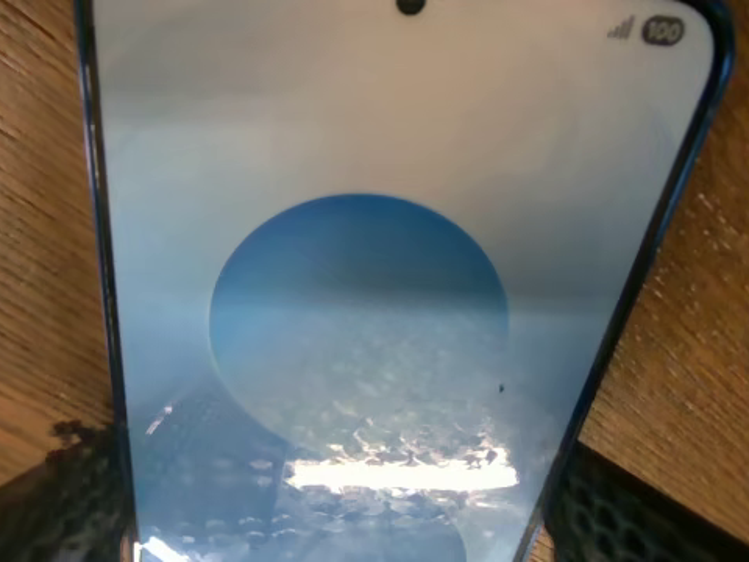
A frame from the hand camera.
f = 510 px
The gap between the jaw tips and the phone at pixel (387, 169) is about 58 mm.
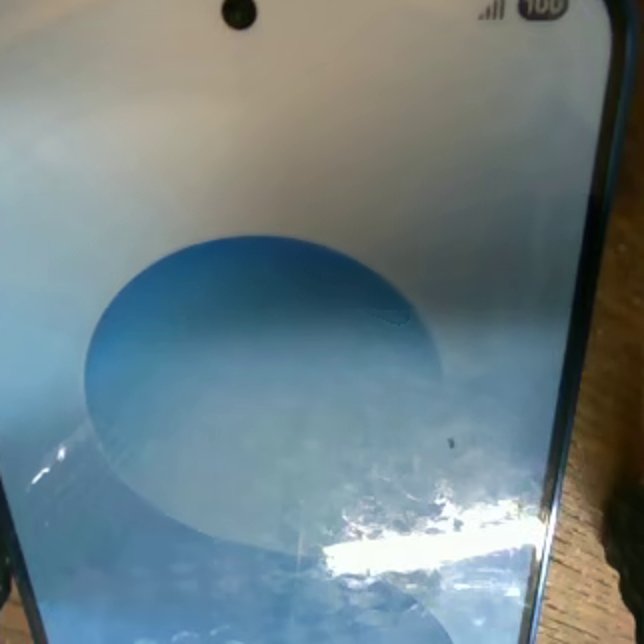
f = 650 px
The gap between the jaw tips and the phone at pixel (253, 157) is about 55 mm.
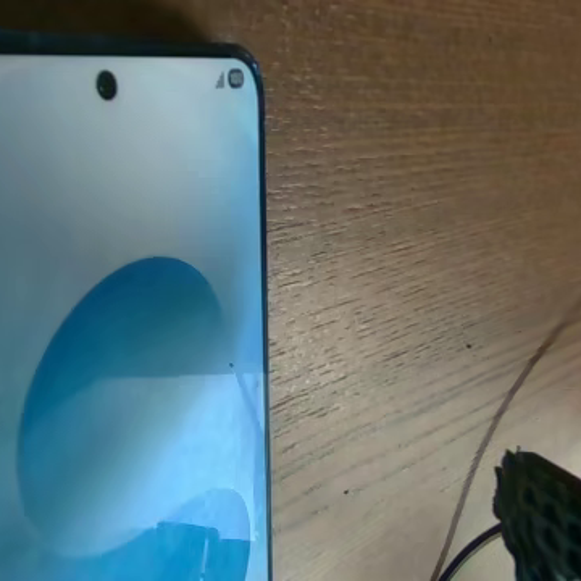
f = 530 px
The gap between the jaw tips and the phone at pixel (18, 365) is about 48 mm.
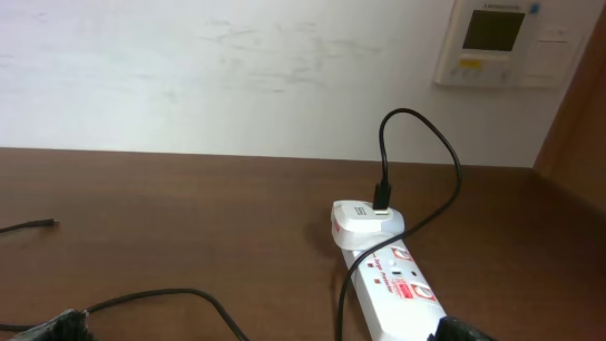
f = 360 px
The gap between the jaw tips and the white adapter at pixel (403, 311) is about 243 mm.
